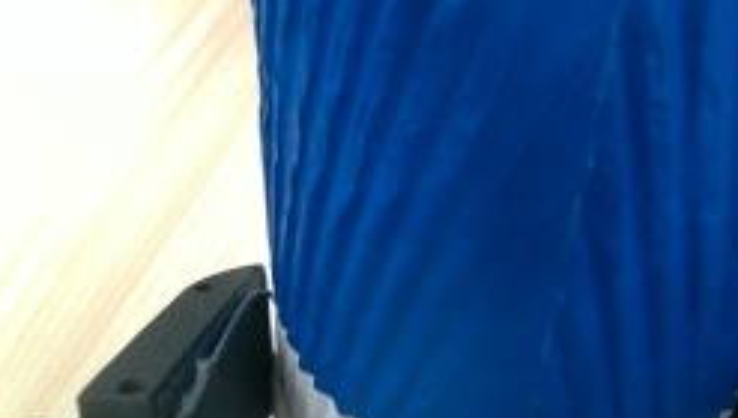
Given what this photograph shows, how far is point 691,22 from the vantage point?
0.044m

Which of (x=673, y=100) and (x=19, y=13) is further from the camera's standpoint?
(x=19, y=13)

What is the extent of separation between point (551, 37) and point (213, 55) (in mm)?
273

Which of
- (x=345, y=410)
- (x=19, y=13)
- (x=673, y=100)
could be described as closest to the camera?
(x=673, y=100)

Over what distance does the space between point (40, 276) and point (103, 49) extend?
0.349ft

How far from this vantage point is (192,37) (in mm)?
305

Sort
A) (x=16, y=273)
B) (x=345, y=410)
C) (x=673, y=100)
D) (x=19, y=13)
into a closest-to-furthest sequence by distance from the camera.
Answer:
(x=673, y=100) < (x=345, y=410) < (x=16, y=273) < (x=19, y=13)

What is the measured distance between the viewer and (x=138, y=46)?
0.307 m

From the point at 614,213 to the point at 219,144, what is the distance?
0.809 feet

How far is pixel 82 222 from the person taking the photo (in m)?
0.275

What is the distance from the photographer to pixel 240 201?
27.0 centimetres

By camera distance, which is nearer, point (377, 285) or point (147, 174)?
point (377, 285)

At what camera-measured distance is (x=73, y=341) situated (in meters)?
0.255

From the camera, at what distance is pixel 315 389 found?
7.2 centimetres

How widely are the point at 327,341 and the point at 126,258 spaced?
219 mm

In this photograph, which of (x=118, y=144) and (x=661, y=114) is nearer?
(x=661, y=114)

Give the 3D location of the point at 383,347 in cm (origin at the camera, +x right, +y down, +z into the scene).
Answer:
(0.2, 1.3, 6.1)

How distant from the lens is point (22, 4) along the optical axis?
325mm

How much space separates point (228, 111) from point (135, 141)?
41 millimetres

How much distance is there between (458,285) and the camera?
0.181 feet

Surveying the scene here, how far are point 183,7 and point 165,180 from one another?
0.087m

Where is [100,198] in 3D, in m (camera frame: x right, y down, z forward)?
(-0.109, -0.003, 0.278)

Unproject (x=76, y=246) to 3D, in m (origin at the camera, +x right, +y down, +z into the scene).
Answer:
(-0.116, 0.016, 0.271)
